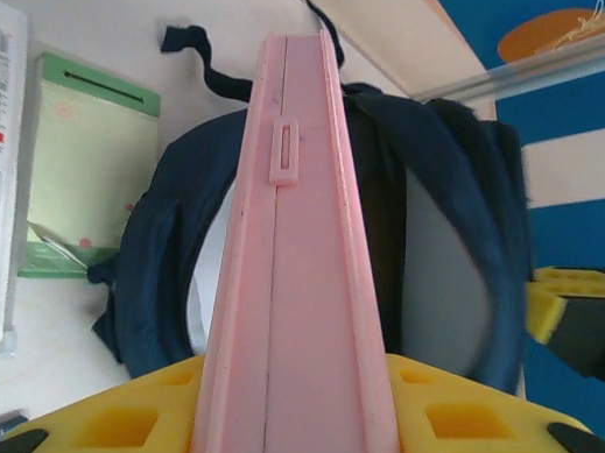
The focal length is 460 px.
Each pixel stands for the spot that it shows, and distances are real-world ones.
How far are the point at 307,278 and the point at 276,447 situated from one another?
1.22 inches

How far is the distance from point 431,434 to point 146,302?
23.0cm

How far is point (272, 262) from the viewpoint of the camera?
0.090 m

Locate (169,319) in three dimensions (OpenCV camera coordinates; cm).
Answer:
(-8.0, 5.6, 27.6)

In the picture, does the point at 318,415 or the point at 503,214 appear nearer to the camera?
the point at 318,415

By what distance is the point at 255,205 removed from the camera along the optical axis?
0.334 feet

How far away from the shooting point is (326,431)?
6.6 cm

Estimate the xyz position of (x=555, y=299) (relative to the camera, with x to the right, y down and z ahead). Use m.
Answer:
(0.158, 0.046, 0.292)

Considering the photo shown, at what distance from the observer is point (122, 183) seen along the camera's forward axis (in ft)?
1.114

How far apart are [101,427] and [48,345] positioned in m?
0.251

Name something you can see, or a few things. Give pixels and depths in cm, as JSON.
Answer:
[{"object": "black strap", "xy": [206, 66], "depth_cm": 41.2}, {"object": "bag", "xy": [457, 220], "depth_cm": 29.0}, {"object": "pink case", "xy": [288, 278], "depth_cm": 8.7}, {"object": "green notepad", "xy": [90, 162], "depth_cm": 32.0}]

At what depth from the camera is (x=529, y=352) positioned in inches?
28.48

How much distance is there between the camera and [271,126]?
124 millimetres

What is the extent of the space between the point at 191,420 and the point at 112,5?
374 millimetres

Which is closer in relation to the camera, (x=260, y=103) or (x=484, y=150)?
(x=260, y=103)

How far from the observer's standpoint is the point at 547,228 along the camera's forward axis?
742 millimetres

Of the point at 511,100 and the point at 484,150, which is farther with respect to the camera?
the point at 511,100

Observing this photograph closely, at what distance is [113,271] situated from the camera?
30.0 cm
